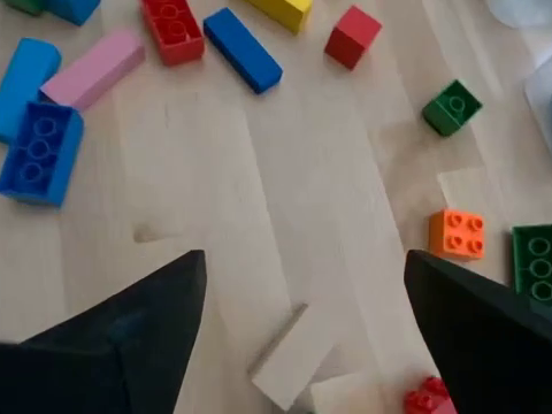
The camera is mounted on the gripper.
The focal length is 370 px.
Splitting the picture with one vertical line so the pink bar and the blue brick @ [235, 41] land on different sides, which side gets the pink bar: right or left? Answer: left
The pink bar should sit in the middle of the final image. Trimming is not allowed, only adding canvas: which side, right or left? Answer: left
